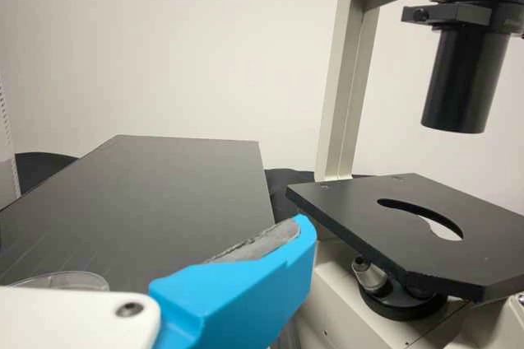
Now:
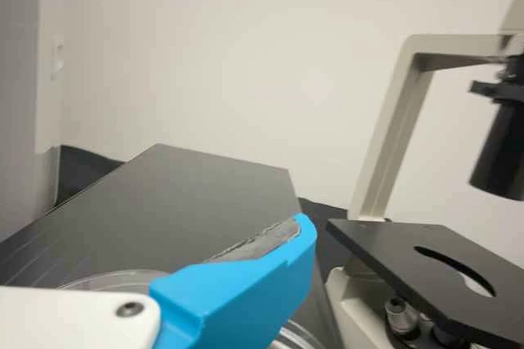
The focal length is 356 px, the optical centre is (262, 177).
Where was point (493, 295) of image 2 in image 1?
[461, 237]
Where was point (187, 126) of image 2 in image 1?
[157, 113]
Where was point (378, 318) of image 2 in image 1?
[352, 278]
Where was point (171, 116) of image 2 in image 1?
[138, 106]
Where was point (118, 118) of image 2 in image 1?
[84, 117]
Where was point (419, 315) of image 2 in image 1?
[386, 271]
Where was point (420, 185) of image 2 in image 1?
[403, 136]
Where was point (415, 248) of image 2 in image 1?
[378, 201]
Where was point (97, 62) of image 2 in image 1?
[50, 62]
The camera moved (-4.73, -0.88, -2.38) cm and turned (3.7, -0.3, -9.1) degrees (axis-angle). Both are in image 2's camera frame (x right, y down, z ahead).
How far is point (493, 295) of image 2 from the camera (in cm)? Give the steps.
Same point in image 1: (461, 237)
Lens distortion: small
Corrected for the turn = (461, 237) rotated by (-3.7, 0.3, 9.1) degrees = (453, 293)
Shift in x = 453 − 493 = -40 px
Pixels from centre = 453 − 262 = 191 px
Depth = (focal length × move right − pixels from centre × move ahead) / shift = (356 × (-4.73) − 191 × (-2.38)) / (-40) = (-1683.88 − (-454.58)) / (-40) = -1229.3 / (-40) = 30.7 cm
